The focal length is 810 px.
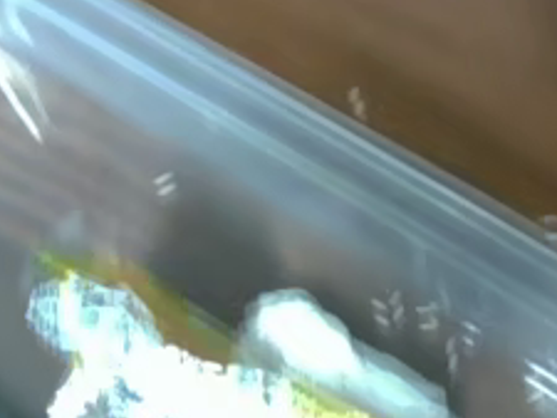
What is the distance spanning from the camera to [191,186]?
0.991 ft

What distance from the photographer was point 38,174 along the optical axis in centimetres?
31.1

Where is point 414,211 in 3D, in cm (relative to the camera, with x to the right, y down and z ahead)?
(3.6, 0.1, 21.0)

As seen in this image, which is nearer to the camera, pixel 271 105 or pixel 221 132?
pixel 271 105

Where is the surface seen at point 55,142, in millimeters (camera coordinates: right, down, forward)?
(-85, -26, 314)

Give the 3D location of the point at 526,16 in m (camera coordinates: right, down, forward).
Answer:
(0.098, -0.076, 0.314)

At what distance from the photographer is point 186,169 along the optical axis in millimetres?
304

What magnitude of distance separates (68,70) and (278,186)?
0.321 feet

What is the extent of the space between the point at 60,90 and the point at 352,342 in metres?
0.155

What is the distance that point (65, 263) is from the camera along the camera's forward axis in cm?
29.9

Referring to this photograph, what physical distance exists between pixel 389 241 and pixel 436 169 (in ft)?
0.109

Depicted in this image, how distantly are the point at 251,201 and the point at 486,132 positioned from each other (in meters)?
0.092

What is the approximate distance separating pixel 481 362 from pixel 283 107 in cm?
12.3

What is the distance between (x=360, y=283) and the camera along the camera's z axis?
0.285m

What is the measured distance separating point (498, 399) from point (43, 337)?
16.2 centimetres

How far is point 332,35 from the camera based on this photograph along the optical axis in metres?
0.319

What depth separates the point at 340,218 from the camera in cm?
29.2

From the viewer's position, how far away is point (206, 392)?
0.241 meters

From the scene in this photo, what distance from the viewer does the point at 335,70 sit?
31.4 cm
